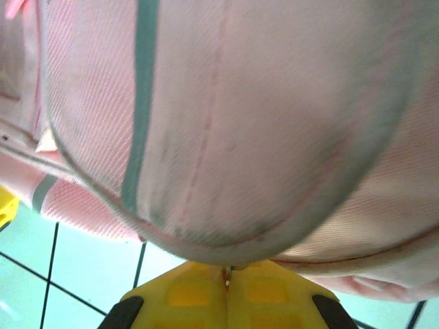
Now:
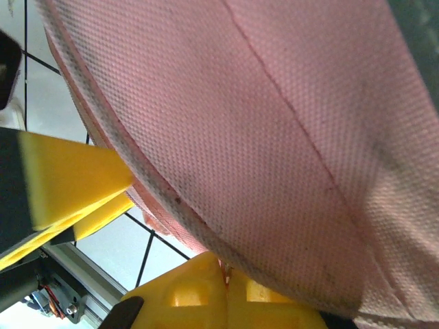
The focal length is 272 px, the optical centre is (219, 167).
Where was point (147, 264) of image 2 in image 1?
[47, 317]
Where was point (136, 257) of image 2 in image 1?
[36, 312]
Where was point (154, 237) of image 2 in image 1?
[50, 285]
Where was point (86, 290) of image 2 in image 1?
out of view
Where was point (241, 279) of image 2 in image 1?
on the gripper
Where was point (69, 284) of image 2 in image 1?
out of view
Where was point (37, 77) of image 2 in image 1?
out of view
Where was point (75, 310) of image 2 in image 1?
out of view
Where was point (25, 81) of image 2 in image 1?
out of view
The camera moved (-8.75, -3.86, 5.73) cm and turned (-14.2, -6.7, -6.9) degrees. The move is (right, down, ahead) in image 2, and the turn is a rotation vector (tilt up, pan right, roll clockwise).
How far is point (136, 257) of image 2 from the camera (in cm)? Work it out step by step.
Match in image 1: (36, 312)
Lens distortion: small
Corrected for the turn = (36, 312) rotated by (14.2, 6.7, 6.9) degrees = (81, 211)
Parallax in x = 81 - 136 = -55 px
Pixels from centre = 81 - 219 = -138 px
Depth = (focal length * move right - pixels from centre * move ahead) / parallax = (272 * (-8.75) - (-138) * 5.73) / (-55) = (-2380 - (-790.74)) / (-55) = -1589.26 / (-55) = 28.9 cm
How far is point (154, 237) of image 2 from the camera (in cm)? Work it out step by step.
Match in image 1: (50, 285)
Lens distortion: small
Corrected for the turn = (50, 285) rotated by (14.2, 6.7, 6.9) degrees = (92, 190)
Parallax in x = 92 - 154 = -62 px
Pixels from centre = 92 - 219 = -127 px
Depth = (focal length * move right - pixels from centre * move ahead) / parallax = (272 * (-8.75) - (-127) * 5.73) / (-62) = (-2380 - (-727.71)) / (-62) = -1652.29 / (-62) = 26.6 cm
